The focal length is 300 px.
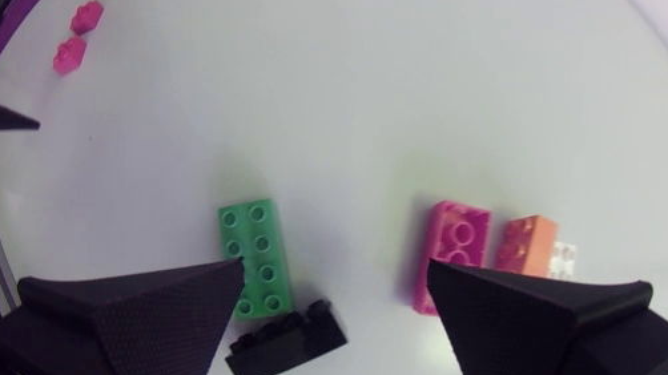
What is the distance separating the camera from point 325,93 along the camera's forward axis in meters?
0.194

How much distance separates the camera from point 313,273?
17.1cm

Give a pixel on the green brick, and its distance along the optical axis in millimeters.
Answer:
(254, 257), 154 millimeters

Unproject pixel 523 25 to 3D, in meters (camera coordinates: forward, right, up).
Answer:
(0.212, 0.176, 0.152)

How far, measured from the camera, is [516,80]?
0.199 meters

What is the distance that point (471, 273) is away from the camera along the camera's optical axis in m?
0.080

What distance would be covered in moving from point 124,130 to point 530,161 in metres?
0.304

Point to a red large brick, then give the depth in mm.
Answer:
(455,251), 155 mm

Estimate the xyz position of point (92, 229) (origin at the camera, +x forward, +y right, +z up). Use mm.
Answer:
(175, -184, -31)

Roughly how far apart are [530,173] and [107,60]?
14.56 inches

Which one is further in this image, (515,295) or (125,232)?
(125,232)

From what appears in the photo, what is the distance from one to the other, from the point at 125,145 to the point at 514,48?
32.3 centimetres

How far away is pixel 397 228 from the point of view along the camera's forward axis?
176mm

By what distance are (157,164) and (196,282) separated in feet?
0.482

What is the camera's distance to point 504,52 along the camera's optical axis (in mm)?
204

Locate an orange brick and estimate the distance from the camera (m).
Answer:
[527, 246], 0.145 m

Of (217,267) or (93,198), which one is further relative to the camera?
(93,198)

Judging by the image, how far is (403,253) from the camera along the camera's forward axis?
173 millimetres

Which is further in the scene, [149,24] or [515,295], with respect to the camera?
[149,24]

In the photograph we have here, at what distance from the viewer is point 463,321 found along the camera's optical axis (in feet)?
0.263
